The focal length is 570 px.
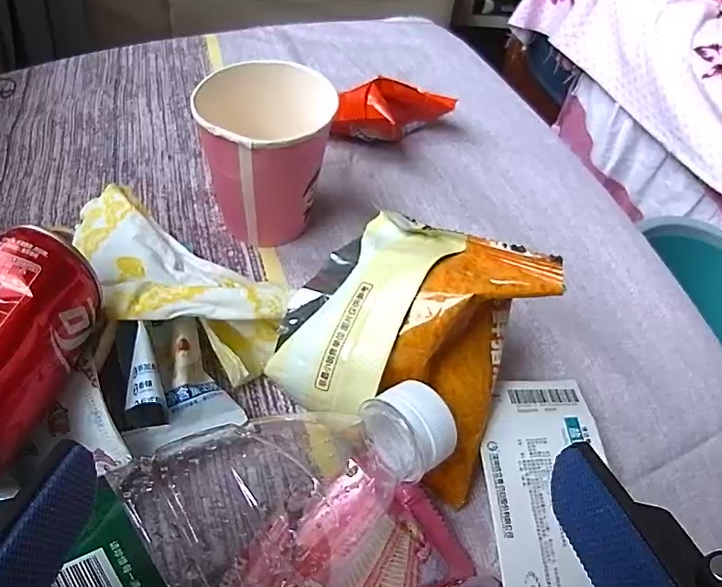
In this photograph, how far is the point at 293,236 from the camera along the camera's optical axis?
31.7cm

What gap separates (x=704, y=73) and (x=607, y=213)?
34.9cm

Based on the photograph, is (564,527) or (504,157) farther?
(504,157)

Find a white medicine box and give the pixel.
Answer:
[549, 523]

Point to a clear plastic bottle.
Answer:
(228,523)

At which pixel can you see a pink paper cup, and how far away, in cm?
(265, 147), 24.6 cm

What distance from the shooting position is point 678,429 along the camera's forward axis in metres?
0.263

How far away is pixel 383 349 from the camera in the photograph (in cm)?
19.8

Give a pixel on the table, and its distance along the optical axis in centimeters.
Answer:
[521,175], 38.7 centimeters

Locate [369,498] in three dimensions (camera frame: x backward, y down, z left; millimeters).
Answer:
(-178, 68, -4)

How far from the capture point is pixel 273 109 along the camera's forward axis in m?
0.290

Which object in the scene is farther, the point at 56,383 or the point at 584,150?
the point at 584,150

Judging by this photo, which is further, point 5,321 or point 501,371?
point 501,371

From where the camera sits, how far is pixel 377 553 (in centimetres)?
17.1

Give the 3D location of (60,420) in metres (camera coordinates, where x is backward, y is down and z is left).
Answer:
(-0.192, 0.050, 0.116)

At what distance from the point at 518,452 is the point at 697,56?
0.584m

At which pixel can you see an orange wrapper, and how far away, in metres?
(393, 106), 0.374 metres

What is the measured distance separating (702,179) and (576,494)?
0.600 metres

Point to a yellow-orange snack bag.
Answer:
(430, 321)

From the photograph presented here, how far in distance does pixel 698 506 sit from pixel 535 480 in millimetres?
110

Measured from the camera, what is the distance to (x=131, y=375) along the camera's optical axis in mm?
212

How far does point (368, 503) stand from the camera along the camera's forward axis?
6.97 inches

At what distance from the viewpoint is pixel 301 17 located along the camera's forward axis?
1084 millimetres
